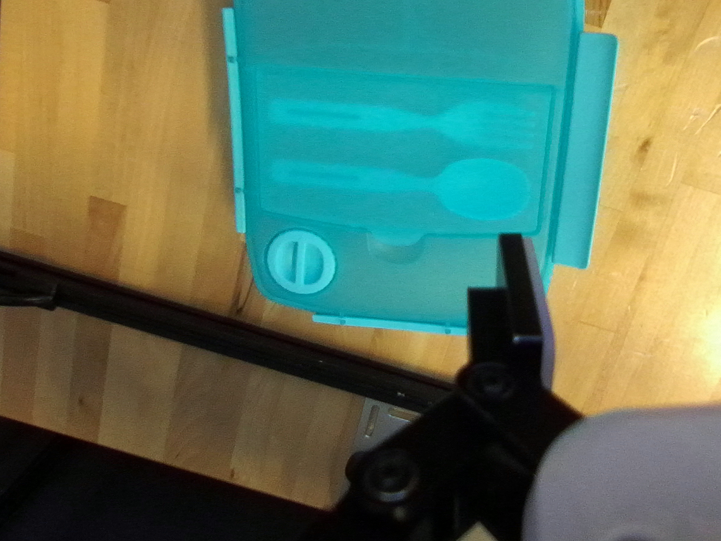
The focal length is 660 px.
From the image, the width of the round dial is estimated at 4.2 cm.
The z-distance from the camera to the spoon is 37.0 cm.
The camera sees the fork at a depth of 36.1 cm.
The depth at the round dial is 39.6 cm.
